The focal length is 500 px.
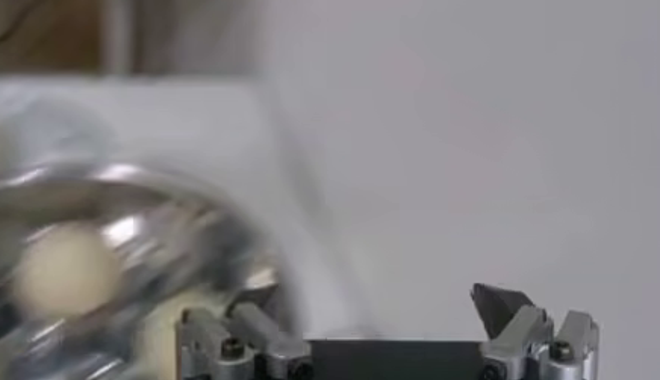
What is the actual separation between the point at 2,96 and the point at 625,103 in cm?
71.7

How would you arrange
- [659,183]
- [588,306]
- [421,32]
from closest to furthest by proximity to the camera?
[659,183] → [588,306] → [421,32]

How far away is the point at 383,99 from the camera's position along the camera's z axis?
0.66 m

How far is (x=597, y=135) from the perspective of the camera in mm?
379

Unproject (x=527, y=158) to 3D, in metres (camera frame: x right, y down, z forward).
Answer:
(0.184, -0.030, 0.454)

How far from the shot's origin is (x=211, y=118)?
728 millimetres

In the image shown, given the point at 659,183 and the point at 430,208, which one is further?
the point at 430,208

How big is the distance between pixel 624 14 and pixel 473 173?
220 mm

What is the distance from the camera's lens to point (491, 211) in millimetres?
509

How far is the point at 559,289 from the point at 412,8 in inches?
13.84

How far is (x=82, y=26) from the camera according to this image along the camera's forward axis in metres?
1.58

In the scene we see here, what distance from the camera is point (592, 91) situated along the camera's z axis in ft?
1.24

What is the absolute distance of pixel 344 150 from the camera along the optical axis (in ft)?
2.45

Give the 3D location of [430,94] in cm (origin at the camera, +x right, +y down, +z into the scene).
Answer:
(11.7, -11.0, 57.2)

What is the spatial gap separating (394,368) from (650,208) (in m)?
0.29

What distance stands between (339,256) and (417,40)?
0.938 ft

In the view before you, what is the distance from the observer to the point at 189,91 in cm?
74.6

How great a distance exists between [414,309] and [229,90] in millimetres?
423

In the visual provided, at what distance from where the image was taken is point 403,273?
65.0 centimetres

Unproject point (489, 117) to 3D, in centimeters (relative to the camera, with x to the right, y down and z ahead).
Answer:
(16.1, -7.3, 49.4)

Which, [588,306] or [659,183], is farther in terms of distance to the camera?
[588,306]

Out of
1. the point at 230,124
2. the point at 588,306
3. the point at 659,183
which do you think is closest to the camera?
the point at 659,183

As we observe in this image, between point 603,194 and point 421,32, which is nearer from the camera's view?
point 603,194
